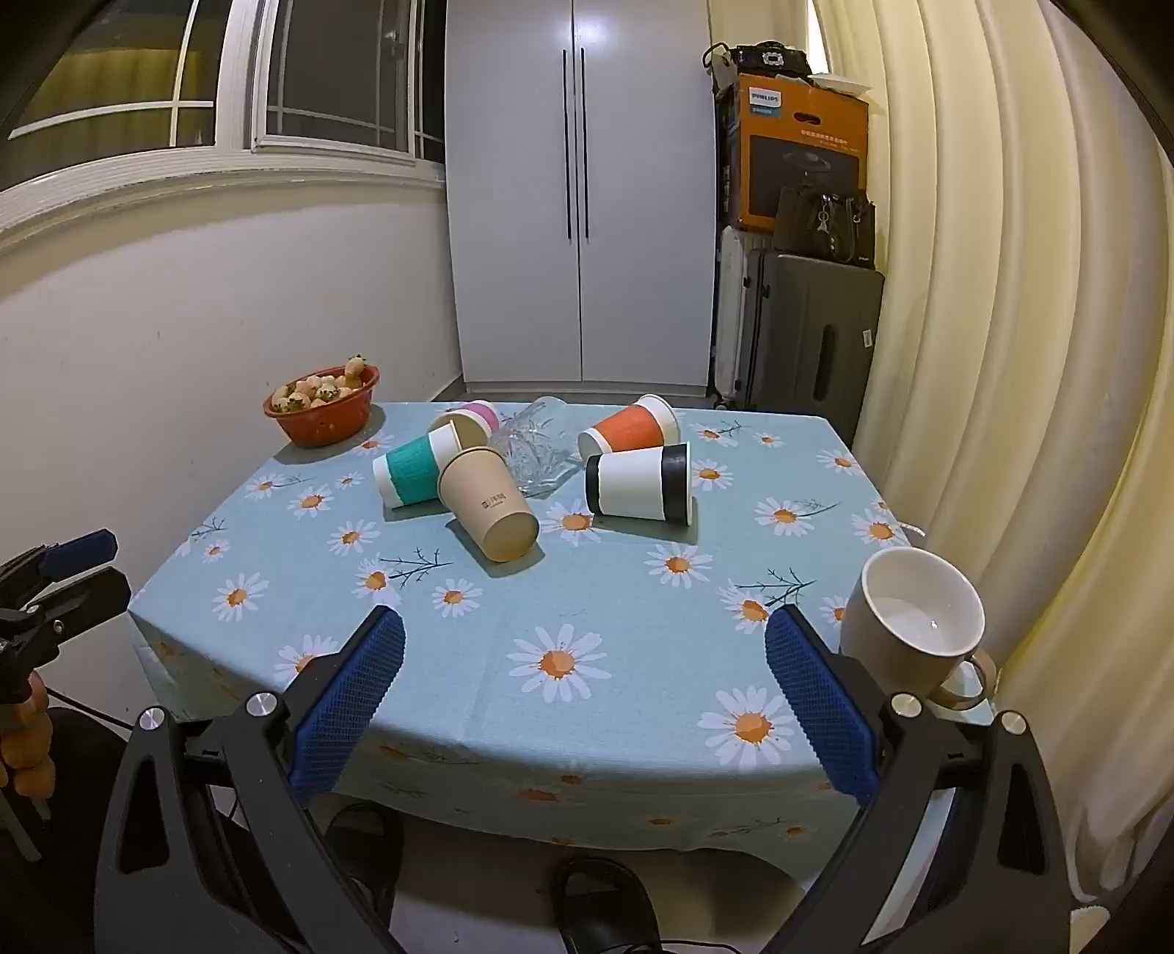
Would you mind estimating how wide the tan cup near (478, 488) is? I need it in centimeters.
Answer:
About 5.5cm.
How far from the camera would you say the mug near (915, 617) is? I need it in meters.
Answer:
About 0.256m.
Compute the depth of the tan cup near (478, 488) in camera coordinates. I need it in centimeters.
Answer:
About 36.0cm.
